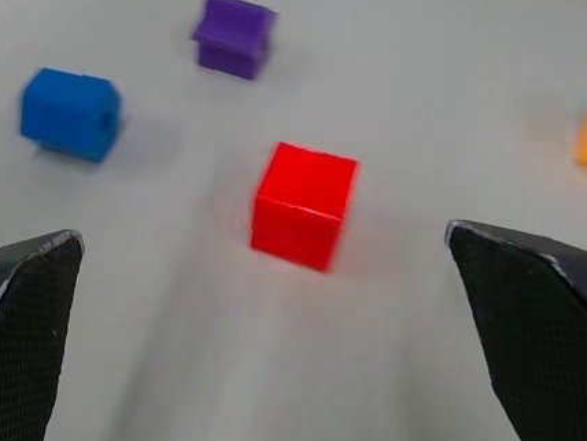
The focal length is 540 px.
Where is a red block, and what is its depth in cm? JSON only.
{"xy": [303, 205], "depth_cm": 16.7}
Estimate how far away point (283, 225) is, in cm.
17.4
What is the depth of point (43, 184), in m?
0.20
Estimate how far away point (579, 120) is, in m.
0.24
